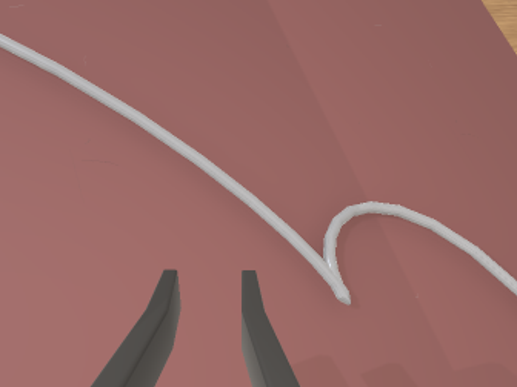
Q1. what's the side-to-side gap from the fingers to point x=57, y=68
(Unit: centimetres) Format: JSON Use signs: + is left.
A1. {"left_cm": 8.8}

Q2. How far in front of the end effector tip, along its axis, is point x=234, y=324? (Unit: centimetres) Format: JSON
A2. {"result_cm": 3.3}

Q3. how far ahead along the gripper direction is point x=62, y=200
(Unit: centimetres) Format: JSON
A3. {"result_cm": 6.3}

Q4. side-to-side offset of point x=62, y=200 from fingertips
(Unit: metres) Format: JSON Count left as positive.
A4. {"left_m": 0.075}

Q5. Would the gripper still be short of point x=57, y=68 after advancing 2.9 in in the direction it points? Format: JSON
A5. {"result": true}

